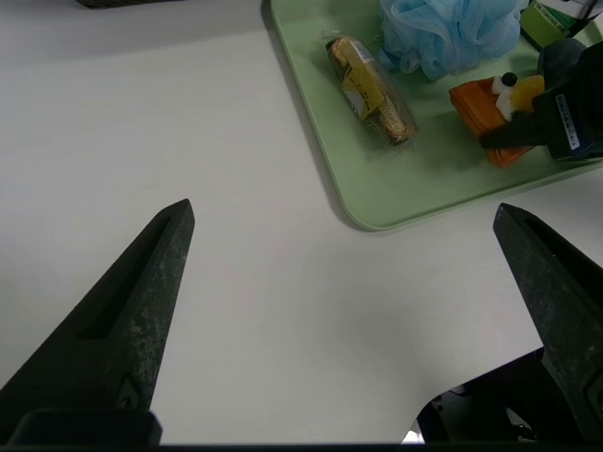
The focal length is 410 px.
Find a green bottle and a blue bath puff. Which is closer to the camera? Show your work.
Green bottle: at (547, 19), depth ≈ 42.6 cm
Blue bath puff: at (445, 31), depth ≈ 34.3 cm
Compare the depths: 34.3 < 42.6
Answer: blue bath puff
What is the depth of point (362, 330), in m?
0.333
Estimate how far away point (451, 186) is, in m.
0.385
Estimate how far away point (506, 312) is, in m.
0.363
